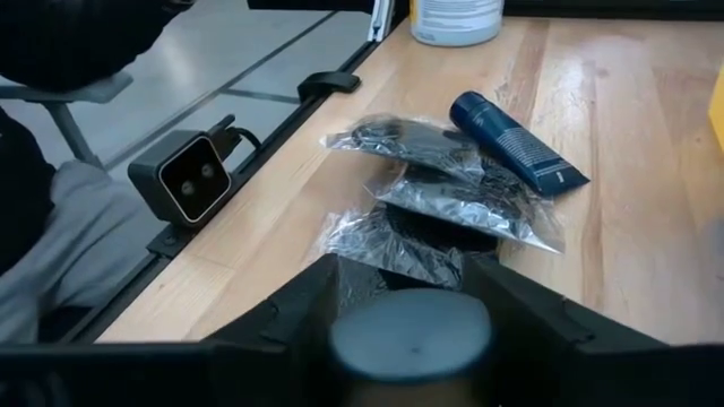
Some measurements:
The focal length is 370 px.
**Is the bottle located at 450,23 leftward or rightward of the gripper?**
Easy: right.

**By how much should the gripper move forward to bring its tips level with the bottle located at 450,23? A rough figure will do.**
Approx. 34 cm.

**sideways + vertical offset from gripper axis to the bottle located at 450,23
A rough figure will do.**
Go 8 cm to the right and 10 cm up.

